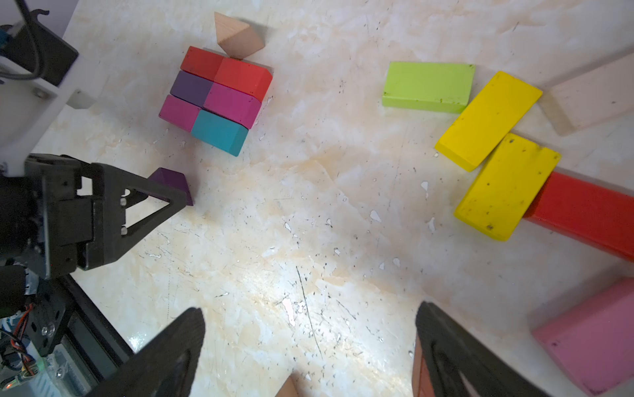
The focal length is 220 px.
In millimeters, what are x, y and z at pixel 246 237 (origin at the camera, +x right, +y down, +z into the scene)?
(-61, 42, 218)

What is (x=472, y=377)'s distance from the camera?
0.066 m

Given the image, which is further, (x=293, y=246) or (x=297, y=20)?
(x=297, y=20)

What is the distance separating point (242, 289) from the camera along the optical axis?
0.211 m

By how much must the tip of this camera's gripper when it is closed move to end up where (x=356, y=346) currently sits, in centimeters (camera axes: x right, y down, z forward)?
(3.6, 6.1, 7.6)

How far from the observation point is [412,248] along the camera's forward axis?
169mm

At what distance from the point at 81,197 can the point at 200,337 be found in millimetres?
132

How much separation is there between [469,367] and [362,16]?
252mm

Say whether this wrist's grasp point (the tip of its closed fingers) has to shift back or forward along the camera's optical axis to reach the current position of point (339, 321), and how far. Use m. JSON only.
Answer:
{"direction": "forward", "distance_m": 0.083}

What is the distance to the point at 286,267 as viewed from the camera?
0.657 ft

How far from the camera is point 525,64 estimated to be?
0.163 meters

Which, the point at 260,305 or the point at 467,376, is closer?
the point at 467,376

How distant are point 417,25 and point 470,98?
78 millimetres

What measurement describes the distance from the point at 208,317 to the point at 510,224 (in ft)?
0.849

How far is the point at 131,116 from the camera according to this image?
12.19 inches

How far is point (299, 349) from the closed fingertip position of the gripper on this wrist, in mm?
116

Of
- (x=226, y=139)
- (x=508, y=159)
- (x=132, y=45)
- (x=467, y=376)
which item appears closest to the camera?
(x=467, y=376)

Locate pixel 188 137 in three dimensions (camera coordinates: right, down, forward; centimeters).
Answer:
(-14.5, -6.0, 26.7)

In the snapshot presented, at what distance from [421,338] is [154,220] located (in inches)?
8.41

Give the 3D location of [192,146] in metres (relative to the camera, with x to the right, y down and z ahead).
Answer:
(-0.138, -0.049, 0.263)

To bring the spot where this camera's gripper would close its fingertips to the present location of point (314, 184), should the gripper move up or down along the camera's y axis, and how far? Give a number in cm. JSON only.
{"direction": "up", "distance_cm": 5.6}

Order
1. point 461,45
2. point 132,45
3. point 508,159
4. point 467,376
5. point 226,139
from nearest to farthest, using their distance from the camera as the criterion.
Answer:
point 467,376
point 508,159
point 461,45
point 226,139
point 132,45

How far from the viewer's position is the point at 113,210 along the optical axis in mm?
159

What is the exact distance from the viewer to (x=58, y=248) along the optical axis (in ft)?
0.449

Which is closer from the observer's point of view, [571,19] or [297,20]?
[571,19]

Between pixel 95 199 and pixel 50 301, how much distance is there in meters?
0.269

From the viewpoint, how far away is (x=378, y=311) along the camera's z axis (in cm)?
17.0
